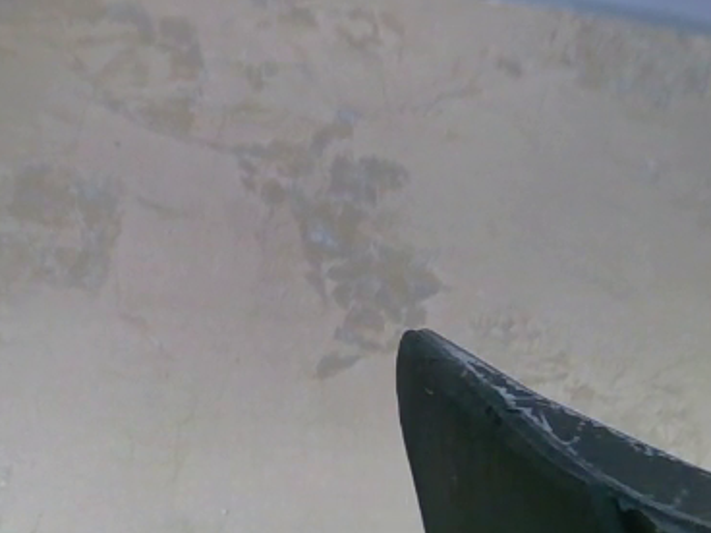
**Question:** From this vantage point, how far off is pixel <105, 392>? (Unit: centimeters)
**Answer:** 48.7

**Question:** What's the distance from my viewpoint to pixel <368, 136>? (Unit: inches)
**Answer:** 24.6

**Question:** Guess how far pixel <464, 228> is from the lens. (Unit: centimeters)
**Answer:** 62.8

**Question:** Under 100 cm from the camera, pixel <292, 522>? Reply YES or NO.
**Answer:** YES

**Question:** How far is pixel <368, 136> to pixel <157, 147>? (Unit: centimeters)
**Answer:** 16.0

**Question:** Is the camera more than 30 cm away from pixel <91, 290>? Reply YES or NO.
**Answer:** YES

